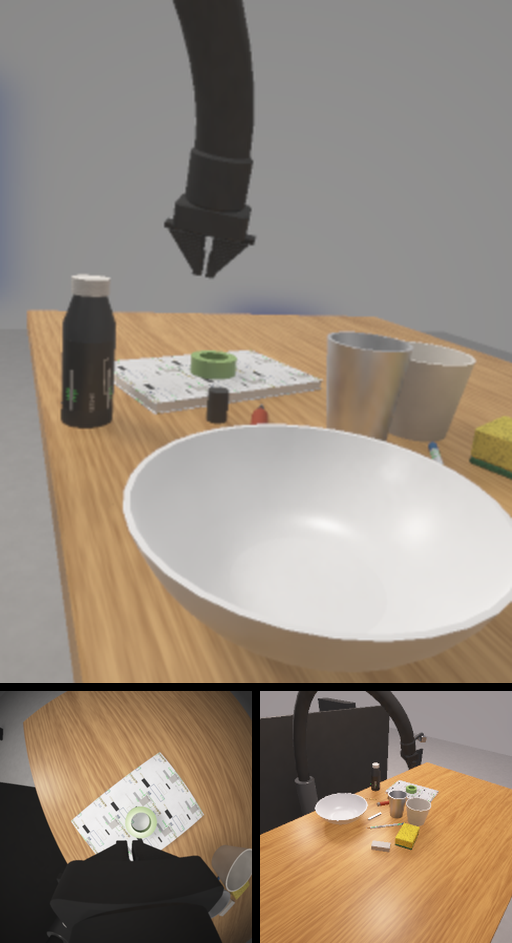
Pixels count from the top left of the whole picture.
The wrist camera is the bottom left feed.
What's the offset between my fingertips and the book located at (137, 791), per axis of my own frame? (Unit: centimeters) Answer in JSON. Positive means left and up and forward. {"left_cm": -2.3, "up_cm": 3.1, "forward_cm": 11.8}
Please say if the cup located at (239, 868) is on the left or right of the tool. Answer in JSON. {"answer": "right"}
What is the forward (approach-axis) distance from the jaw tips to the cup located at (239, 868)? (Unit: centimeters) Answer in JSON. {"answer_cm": 2.6}
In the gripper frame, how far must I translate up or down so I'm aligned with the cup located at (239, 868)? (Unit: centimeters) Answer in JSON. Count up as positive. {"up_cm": -10.2}
